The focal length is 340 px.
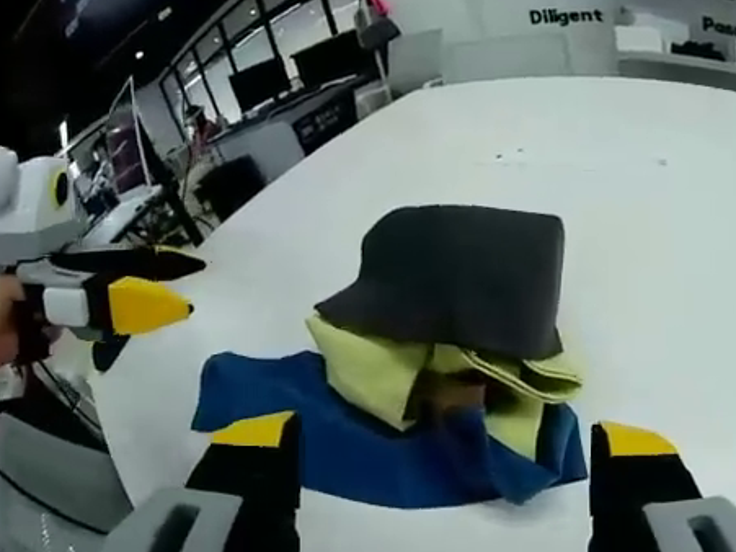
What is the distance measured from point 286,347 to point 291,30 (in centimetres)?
431.1

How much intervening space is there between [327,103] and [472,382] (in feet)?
7.699

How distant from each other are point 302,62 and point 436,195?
3721 millimetres

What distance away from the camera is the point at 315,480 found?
0.631ft

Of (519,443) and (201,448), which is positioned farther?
(201,448)

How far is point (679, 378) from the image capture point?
138mm

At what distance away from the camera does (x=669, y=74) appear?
49.98 inches

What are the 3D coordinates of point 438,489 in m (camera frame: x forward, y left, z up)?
(0.162, -0.033, -0.118)

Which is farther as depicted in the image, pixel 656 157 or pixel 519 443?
pixel 656 157

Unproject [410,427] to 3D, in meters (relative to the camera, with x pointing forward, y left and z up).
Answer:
(0.189, -0.022, -0.089)

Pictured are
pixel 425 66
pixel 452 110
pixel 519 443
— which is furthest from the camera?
pixel 425 66

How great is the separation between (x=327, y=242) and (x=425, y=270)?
0.258 m

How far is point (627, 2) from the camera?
122.1cm

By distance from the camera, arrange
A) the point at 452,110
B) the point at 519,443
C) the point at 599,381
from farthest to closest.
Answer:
the point at 452,110, the point at 599,381, the point at 519,443

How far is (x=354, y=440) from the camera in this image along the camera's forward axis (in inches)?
7.94

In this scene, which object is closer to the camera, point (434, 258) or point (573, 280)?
point (434, 258)

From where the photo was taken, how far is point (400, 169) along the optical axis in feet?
1.680

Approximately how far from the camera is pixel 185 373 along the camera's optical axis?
13.04 inches

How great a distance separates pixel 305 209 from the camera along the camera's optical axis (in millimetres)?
523

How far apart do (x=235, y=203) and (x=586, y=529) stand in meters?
2.834

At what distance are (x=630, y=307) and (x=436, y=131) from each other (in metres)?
0.518

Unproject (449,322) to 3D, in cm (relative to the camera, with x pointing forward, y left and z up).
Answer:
(15.0, -3.6, -2.1)

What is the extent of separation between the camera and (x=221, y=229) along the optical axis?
620 millimetres
